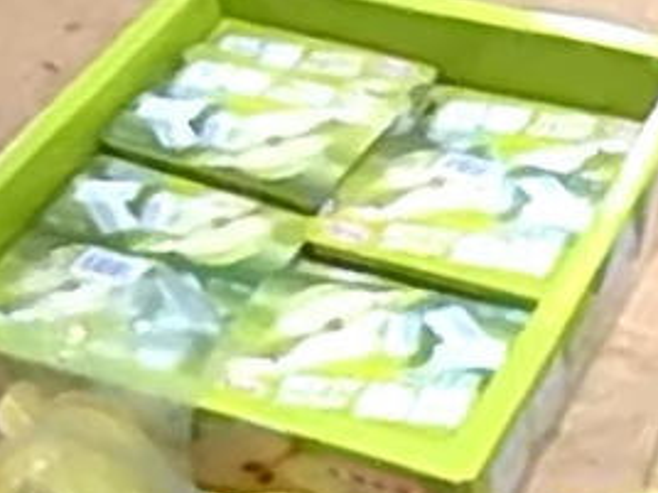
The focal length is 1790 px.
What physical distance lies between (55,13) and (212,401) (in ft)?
0.858

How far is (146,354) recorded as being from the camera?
54.3cm

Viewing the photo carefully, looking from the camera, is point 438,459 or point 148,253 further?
point 148,253

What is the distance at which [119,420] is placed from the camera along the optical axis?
1.663ft

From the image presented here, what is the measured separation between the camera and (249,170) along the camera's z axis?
60.2 cm

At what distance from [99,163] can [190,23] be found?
0.072 m

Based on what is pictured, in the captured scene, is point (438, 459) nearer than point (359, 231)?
Yes

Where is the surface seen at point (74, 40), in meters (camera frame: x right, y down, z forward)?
(-0.098, -0.081, 0.706)

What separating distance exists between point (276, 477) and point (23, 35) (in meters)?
0.283

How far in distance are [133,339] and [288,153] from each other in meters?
0.091

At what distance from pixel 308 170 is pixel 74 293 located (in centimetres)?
8.6

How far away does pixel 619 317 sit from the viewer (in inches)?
21.94

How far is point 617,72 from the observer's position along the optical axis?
2.085ft

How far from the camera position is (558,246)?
1.834ft

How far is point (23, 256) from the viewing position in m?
0.598

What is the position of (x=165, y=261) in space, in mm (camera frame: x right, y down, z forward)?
(-52, 5, 585)

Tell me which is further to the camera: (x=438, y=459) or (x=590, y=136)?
(x=590, y=136)

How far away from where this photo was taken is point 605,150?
0.604 m

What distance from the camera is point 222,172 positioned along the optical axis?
23.88 inches

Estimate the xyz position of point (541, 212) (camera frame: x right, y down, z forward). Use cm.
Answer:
(6.9, -1.1, 57.8)

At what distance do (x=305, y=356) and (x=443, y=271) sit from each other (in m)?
0.056
